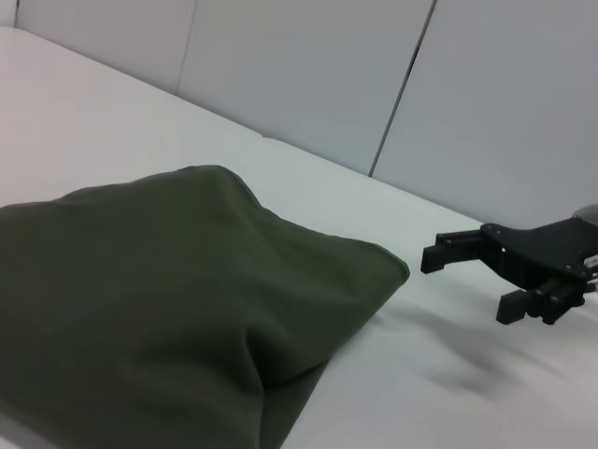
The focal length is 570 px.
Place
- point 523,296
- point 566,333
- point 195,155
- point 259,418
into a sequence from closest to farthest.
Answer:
1. point 259,418
2. point 523,296
3. point 566,333
4. point 195,155

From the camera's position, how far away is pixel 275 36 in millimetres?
870

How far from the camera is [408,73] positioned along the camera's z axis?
31.54 inches

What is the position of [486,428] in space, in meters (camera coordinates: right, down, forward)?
(0.116, 0.120, 0.345)

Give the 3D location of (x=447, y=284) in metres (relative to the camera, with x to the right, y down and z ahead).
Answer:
(0.147, 0.054, 0.542)

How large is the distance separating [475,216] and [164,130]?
0.444 metres

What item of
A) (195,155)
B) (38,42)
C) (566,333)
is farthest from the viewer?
(38,42)

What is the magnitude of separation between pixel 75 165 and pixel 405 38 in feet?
1.589

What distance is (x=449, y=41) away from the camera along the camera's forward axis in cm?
77.0

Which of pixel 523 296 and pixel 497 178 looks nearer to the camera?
pixel 523 296

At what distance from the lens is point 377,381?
1.169 feet

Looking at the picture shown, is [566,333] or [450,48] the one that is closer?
[566,333]

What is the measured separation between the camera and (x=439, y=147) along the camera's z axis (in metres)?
0.808

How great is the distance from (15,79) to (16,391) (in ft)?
2.023

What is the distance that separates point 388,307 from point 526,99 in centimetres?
43.5

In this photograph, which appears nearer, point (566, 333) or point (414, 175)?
point (566, 333)

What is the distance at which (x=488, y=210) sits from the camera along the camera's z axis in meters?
0.800

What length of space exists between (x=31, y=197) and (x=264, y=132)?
51.1 centimetres

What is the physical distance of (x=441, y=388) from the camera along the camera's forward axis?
14.57 inches

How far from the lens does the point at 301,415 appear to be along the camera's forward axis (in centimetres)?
30.5

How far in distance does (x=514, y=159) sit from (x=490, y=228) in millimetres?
370

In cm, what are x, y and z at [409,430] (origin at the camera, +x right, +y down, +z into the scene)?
(6.5, 11.3, 32.1)

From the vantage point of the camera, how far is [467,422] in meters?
0.345
